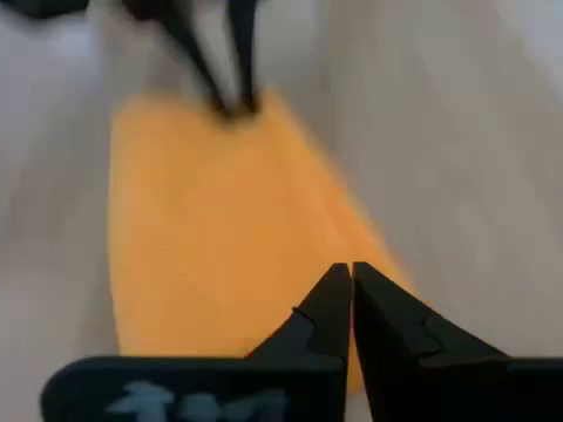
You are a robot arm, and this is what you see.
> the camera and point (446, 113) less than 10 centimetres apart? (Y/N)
N
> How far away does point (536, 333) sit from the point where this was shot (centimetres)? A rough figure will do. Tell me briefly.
Along the camera's viewing axis, point (536, 333) is 14 centimetres out.
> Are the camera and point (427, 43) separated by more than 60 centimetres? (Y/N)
N
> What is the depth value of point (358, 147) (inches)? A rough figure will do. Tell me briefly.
Measured from the camera, point (358, 147) is 8 inches away.
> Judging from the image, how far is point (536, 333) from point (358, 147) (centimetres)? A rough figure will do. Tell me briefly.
The distance from point (536, 333) to point (358, 147) is 12 centimetres.
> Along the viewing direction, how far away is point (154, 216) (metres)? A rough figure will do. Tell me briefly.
The z-distance from the camera to point (154, 216) is 0.17 metres.
